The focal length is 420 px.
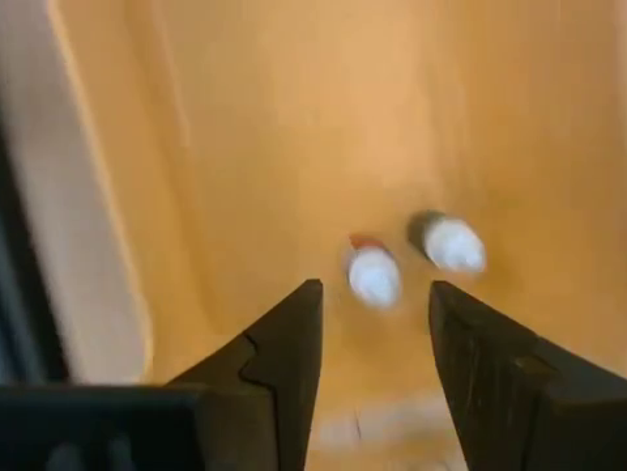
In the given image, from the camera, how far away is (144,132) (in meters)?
0.154

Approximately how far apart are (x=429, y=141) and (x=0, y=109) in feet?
0.550

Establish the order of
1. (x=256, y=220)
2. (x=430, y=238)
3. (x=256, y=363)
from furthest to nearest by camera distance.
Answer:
(x=256, y=220)
(x=430, y=238)
(x=256, y=363)

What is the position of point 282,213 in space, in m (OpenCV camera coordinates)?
(-0.012, -0.009, 0.174)

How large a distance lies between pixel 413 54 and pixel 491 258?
0.090 metres

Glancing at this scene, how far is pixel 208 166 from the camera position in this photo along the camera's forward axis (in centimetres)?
17.1

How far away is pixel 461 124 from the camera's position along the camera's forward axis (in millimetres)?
169

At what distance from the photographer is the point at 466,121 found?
0.553ft

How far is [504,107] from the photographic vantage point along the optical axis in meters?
0.168

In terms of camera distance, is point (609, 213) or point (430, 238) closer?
point (430, 238)

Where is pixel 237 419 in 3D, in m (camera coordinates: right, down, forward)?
(-0.008, 0.020, 0.048)

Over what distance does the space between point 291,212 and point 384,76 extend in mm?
65

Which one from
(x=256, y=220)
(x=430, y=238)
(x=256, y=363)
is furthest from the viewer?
(x=256, y=220)

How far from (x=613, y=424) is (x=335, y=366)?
5.91 inches

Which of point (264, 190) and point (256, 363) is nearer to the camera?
point (256, 363)

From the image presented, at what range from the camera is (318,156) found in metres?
0.171

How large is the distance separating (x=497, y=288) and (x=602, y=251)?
5.0 centimetres

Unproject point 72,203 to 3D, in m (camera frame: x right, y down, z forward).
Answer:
(-0.096, -0.013, 0.176)

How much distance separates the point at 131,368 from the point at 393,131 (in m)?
0.149

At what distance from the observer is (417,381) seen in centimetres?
18.8

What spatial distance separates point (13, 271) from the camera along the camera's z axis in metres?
0.178

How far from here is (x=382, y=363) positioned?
7.34 inches

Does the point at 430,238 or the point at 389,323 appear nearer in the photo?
the point at 430,238
